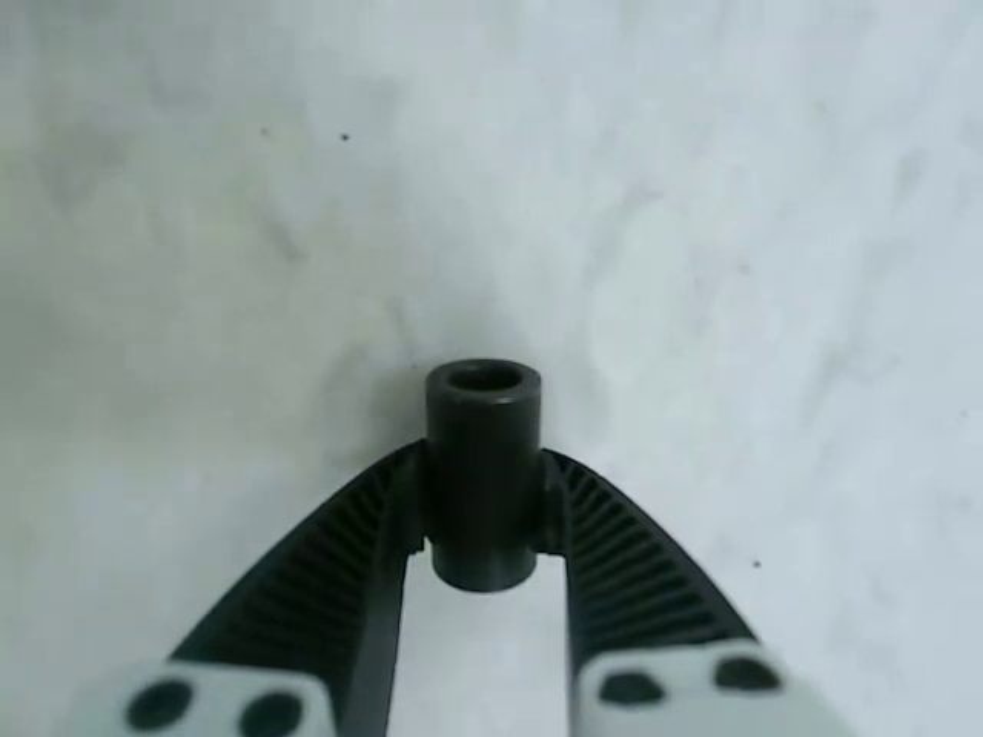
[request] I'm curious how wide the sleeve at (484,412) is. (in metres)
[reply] 0.019 m
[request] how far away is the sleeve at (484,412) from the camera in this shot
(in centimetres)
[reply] 11.7 cm
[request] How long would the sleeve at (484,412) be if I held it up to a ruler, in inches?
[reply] 1.7 in
